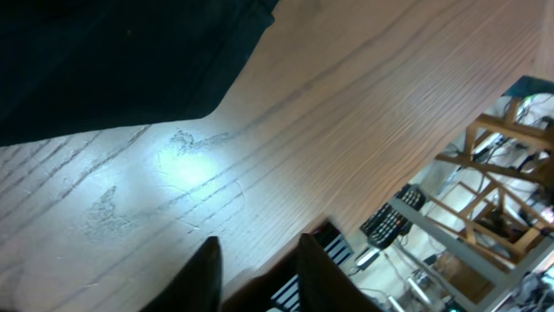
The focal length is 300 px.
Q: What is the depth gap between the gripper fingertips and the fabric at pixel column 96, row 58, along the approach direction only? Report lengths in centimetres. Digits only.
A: 8.7
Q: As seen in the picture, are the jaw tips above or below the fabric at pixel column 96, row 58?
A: Below.
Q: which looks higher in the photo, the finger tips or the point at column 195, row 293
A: The finger tips.
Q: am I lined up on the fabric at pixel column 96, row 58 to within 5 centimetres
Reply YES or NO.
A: NO.
